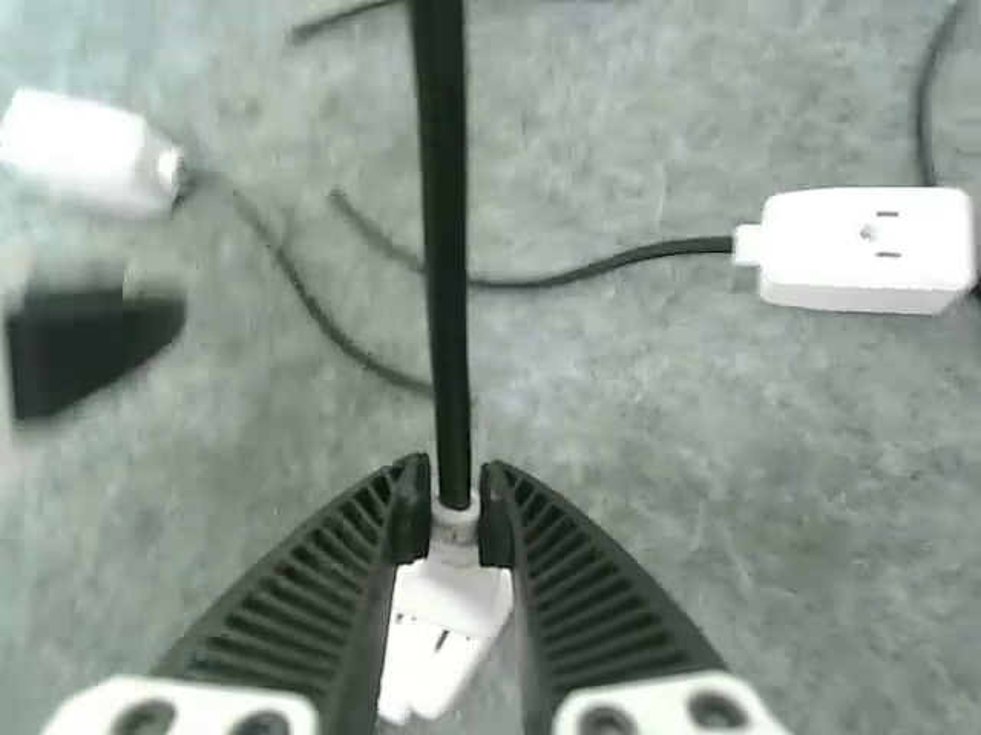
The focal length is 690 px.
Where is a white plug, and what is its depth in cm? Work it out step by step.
Pixel: (880, 251)
Opposite edges: (855, 189), (855, 311)
Span in pixels = 311 - 189 = 122 px
Actual span: about 3.3 cm
Distance = focal length * actual span / span in pixels = 690 * 3.3 / 122 = 18.7 cm
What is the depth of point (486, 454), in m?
0.20
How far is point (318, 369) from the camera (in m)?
0.21
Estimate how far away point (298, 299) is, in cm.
22.5
